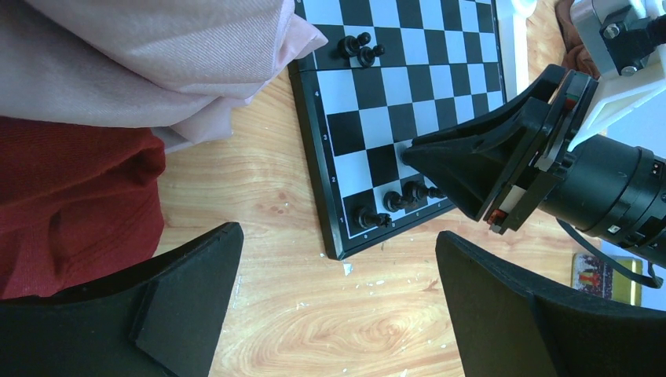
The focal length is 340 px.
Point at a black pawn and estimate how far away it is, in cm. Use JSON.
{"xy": [368, 53], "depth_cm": 26.1}
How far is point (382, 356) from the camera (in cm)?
30.9
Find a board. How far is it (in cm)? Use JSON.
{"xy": [431, 86], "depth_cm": 31.9}
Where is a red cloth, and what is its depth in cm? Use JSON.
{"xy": [82, 224], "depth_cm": 15.2}
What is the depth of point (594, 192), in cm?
19.1
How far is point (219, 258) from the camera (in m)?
0.123
